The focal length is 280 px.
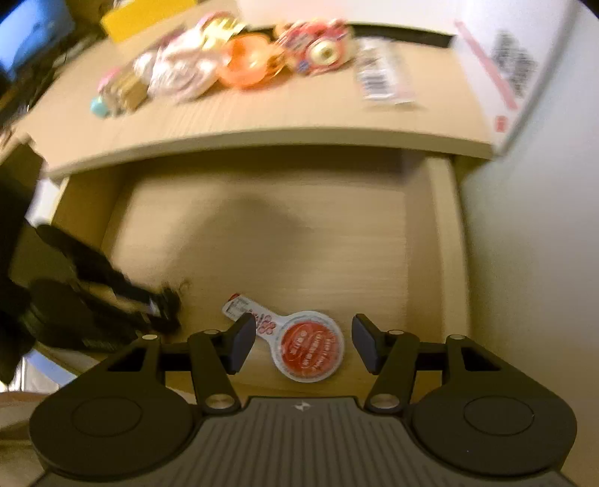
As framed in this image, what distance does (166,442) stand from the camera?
1.57 inches

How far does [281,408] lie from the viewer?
55 mm

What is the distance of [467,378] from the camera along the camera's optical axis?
0.196 feet

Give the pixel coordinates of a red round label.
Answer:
(305, 347)

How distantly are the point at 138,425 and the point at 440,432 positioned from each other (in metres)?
0.062

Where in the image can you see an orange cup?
(245, 67)

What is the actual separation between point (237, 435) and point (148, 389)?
0.090 ft

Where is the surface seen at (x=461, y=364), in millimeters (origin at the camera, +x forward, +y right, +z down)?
(67, 45, 31)

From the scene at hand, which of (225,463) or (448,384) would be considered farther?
(448,384)

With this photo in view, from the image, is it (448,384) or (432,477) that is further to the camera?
(448,384)

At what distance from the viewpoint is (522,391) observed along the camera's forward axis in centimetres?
4.9

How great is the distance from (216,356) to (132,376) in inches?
1.07

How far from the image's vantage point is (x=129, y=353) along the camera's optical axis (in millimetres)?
72

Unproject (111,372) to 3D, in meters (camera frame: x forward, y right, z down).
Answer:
(0.058, -0.053, 0.031)

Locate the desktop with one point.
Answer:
[262,116]

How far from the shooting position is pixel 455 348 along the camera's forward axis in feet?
0.253

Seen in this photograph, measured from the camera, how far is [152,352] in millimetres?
74

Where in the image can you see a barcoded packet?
[382, 77]

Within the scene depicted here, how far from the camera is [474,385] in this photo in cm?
5.6
